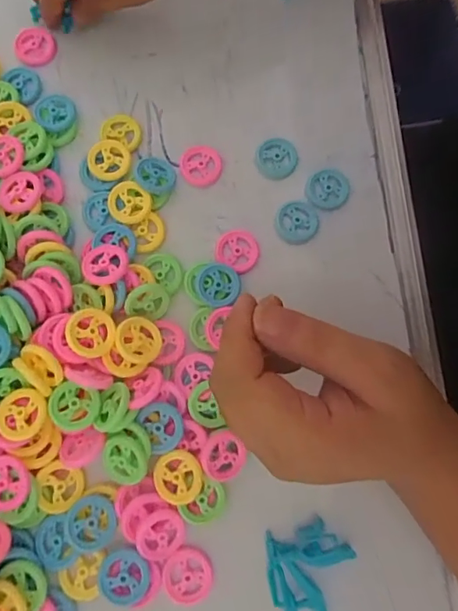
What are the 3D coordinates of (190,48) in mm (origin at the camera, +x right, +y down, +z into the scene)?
(-29, -196, 334)

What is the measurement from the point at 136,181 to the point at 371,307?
183 millimetres

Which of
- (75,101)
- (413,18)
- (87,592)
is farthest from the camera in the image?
(413,18)

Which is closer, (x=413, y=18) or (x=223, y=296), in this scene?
(x=223, y=296)

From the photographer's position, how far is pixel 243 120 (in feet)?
1.073

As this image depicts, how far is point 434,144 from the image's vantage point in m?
0.506

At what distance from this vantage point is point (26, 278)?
0.276m

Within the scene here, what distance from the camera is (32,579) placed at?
0.262 meters

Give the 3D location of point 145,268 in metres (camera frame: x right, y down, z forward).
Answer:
(-0.056, -0.025, 0.301)

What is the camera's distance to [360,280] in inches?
12.84

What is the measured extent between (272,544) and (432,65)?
799 mm

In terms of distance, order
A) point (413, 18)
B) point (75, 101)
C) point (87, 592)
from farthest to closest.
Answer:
point (413, 18) → point (75, 101) → point (87, 592)

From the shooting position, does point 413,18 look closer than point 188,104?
No

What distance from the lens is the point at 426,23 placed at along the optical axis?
71.5 centimetres

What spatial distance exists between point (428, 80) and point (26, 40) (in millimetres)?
708

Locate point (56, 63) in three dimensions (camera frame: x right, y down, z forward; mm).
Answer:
(-127, -179, 319)

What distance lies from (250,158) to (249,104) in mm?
45

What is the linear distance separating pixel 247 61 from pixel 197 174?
102mm

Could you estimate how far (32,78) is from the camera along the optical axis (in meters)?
0.317

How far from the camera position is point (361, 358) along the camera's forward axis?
0.656ft

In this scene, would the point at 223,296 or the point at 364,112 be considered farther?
the point at 364,112

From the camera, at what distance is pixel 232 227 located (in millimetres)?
320

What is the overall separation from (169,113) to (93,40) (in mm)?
84
